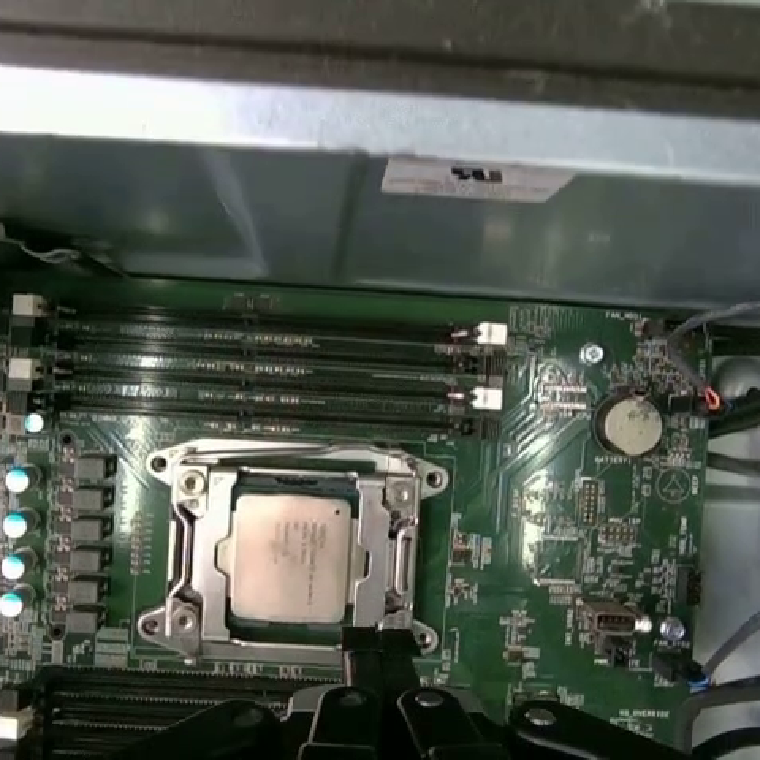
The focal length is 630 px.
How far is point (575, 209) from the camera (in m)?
0.12
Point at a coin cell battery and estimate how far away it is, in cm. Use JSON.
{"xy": [632, 421], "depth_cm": 21.2}
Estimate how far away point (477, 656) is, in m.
0.22
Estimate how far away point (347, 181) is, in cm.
10.9
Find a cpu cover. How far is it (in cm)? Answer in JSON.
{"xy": [382, 524], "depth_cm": 20.8}
